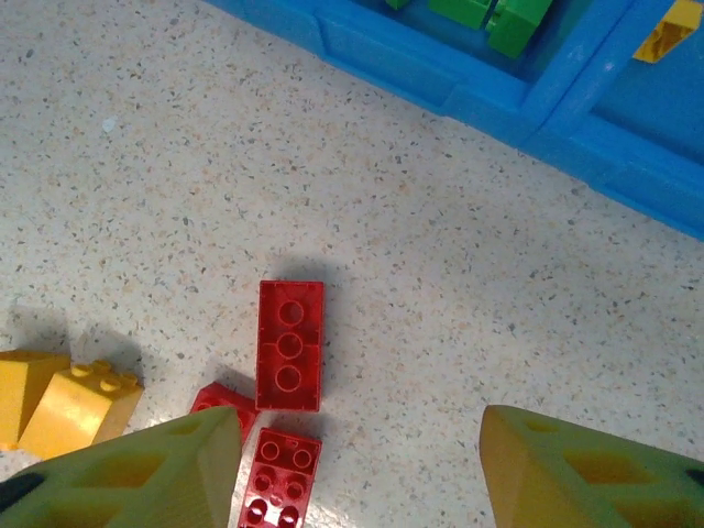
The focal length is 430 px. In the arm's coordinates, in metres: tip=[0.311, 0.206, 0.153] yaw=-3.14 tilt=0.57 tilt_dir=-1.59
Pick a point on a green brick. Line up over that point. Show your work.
Green brick: pixel (514, 21)
Spot straight below the gripper: (355, 361)
Error right in the picture ≈ 0.081 m
Error up in the picture ≈ 0.173 m
Picture right, in the arm's axes = (cos(yaw), sin(yaw)) = (cos(-3.14), sin(-3.14)) = (-1.000, -0.002)
Picture up, in the arm's axes = (-sin(yaw), cos(yaw)) = (0.002, -1.000)
Move = error right × picture right + error up × picture up = 0.081 × (-1.000, -0.002) + 0.173 × (0.002, -1.000) = (-0.081, -0.173) m
Goal = tip + move = (0.311, 0.206) + (-0.081, -0.173) = (0.230, 0.033) m
Distance to move = √((-0.081)² + (-0.173)²) = 0.191 m
Lined up already (within 0.02 m)? 0.191 ≥ 0.02, so no
